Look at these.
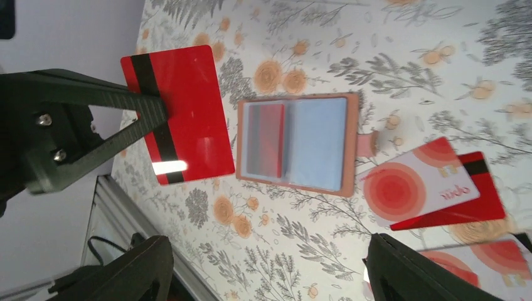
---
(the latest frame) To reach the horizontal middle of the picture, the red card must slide right.
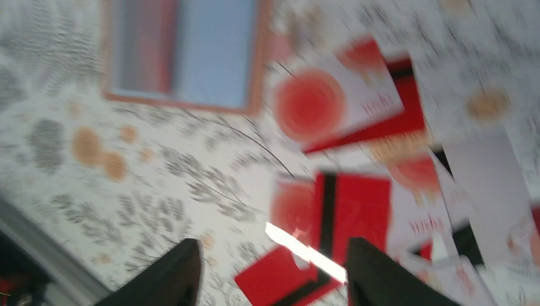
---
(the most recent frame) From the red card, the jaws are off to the left as seen in the photo.
